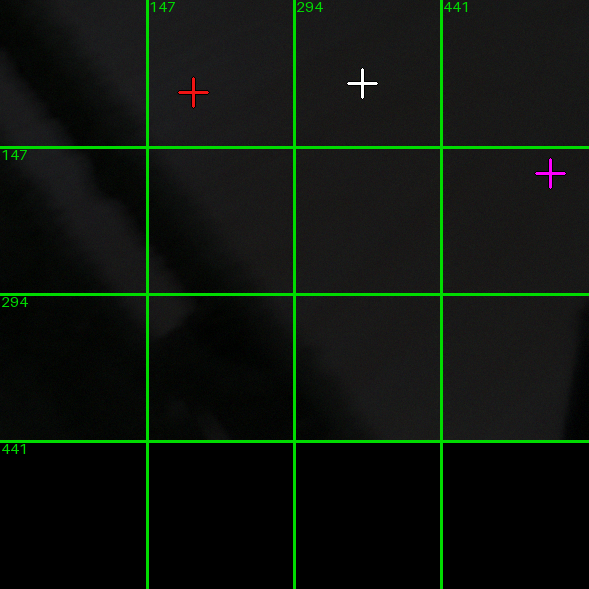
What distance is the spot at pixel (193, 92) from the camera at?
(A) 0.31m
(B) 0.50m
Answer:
A
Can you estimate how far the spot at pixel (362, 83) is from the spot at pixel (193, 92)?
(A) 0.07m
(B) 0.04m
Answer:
A
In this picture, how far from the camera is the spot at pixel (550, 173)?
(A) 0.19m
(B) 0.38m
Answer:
B
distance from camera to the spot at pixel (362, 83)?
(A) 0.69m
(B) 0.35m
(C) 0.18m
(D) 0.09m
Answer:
B
